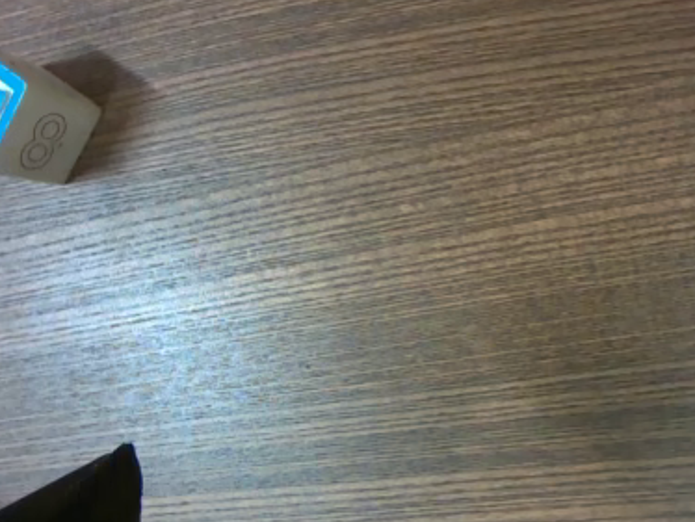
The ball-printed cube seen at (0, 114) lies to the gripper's left.
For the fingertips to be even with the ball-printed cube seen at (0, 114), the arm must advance 10.2 centimeters.
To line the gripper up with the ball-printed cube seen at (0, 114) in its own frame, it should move 12.5 centimeters left and 3.9 centimeters up.
